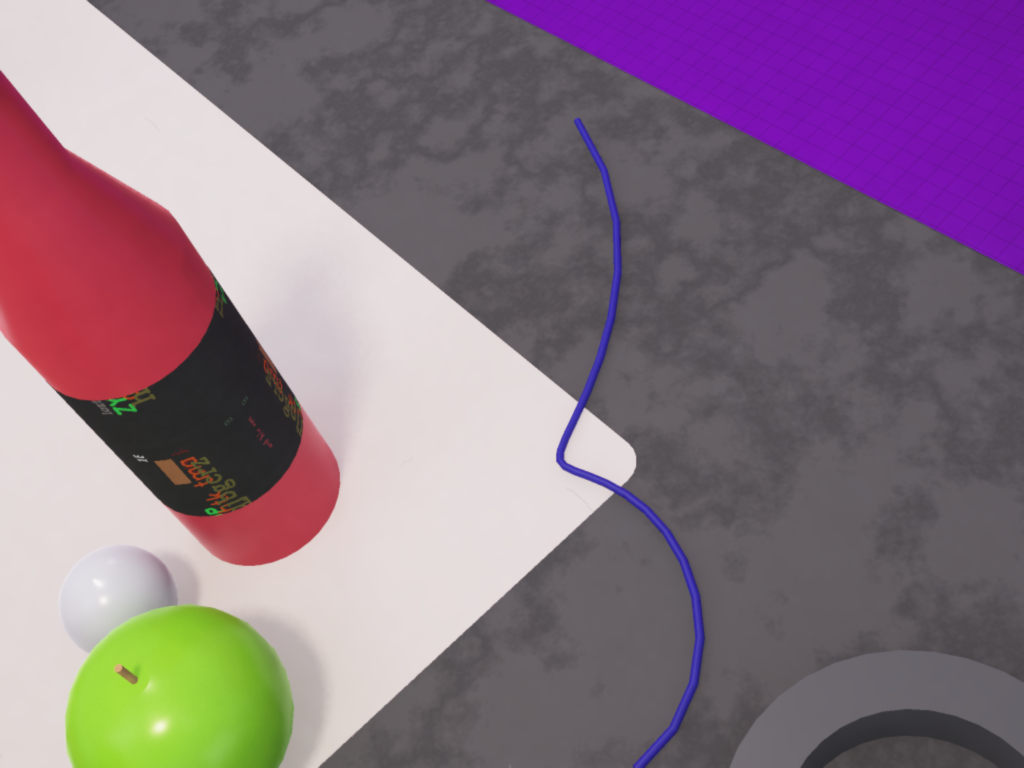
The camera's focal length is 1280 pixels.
> Which is the closer of the two, the spot at pixel 804,681 or the spot at pixel 583,344?
A. the spot at pixel 583,344
B. the spot at pixel 804,681
B. the spot at pixel 804,681
> How do the spot at pixel 106,487 and the ball at 112,592 compare, which is closer to the camera?
A. the spot at pixel 106,487
B. the ball at 112,592
B. the ball at 112,592
> Looking at this photo, what's the depth of the spot at pixel 670,760?
A. 39.9 cm
B. 26.2 cm
A. 39.9 cm
> does the spot at pixel 328,479 sit further than 30 cm away from the lens
A. Yes
B. No
A. Yes
